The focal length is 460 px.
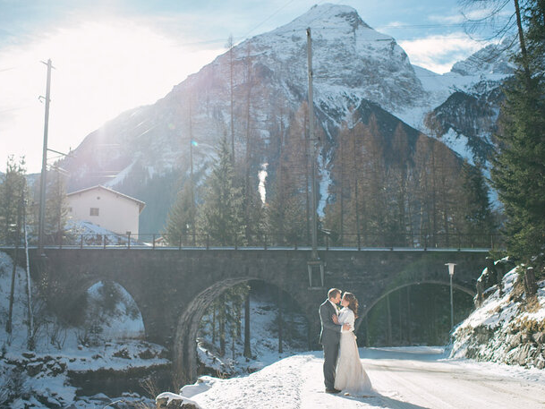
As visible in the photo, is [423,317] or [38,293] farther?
[423,317]

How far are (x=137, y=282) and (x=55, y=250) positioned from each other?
565 centimetres

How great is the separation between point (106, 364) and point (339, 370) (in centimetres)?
2096

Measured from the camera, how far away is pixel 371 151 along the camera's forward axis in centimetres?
4009

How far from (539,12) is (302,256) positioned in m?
15.0

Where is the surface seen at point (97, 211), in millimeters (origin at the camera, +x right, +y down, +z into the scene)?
(-18123, 740, 47553)

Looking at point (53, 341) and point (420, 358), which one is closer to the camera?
point (420, 358)

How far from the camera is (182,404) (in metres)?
6.10

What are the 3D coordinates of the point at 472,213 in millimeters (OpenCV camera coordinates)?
(16543, 739, 37682)

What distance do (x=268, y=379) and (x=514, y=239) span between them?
36.1 ft

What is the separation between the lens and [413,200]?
4455 cm

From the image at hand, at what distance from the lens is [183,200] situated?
44.0 metres

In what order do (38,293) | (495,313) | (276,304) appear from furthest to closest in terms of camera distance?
(276,304), (38,293), (495,313)

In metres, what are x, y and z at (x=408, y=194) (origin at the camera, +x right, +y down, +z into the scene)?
(13.28, -0.96, 44.43)

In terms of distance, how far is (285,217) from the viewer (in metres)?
37.2

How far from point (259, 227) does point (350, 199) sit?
9304mm

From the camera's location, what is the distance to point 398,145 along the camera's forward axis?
176 ft

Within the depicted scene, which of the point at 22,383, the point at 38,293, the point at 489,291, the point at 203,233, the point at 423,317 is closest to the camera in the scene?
the point at 489,291

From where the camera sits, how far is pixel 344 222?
138ft

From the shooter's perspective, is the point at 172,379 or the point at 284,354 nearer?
the point at 172,379

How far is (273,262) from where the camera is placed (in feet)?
80.8

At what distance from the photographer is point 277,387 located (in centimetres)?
800

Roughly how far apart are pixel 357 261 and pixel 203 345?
13.6 metres
